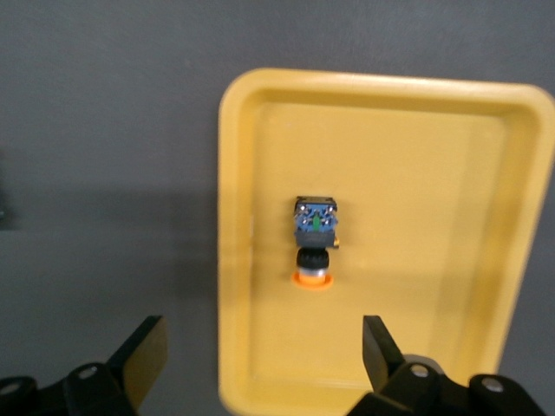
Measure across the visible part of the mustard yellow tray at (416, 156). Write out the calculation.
True span ≈ 26.9 cm
Edge pixels: (217, 241), (530, 244)
Apparent span = √((530 − 217)² + (244 − 241)²) = 313 px
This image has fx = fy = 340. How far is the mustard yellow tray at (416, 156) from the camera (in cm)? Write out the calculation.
Depth = focal length × true span ÷ apparent span = 340 × 26.9 ÷ 313 = 29.2 cm
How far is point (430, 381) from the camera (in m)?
0.10
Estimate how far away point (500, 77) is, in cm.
27.6
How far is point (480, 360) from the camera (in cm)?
32.2
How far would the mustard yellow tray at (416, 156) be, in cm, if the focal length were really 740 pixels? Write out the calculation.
Depth = focal length × true span ÷ apparent span = 740 × 26.9 ÷ 313 = 63.6 cm
